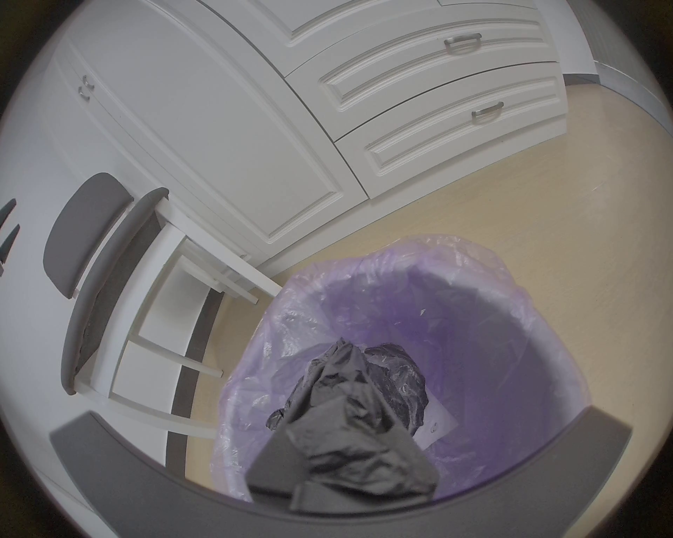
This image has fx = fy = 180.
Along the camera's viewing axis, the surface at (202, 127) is 0.304 meters out.
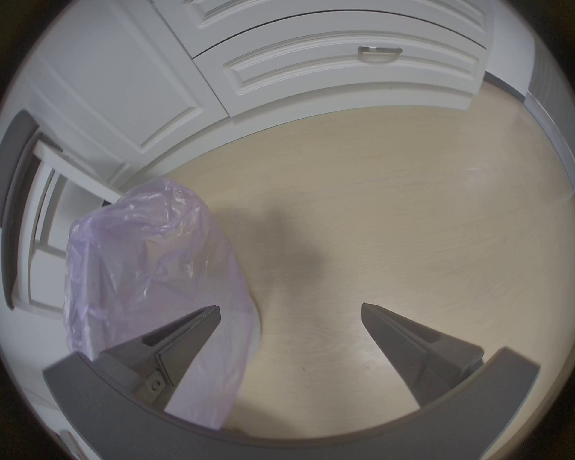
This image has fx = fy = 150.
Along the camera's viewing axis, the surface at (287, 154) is 0.352 meters out.
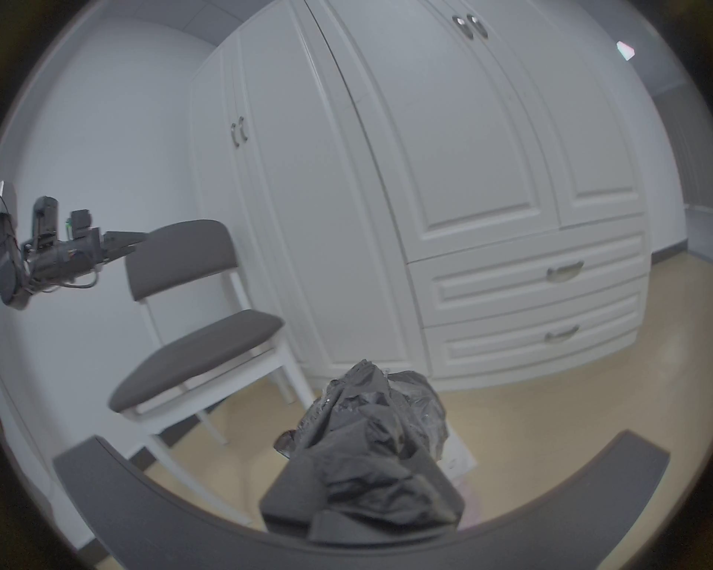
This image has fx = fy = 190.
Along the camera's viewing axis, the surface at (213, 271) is 0.563 meters out.
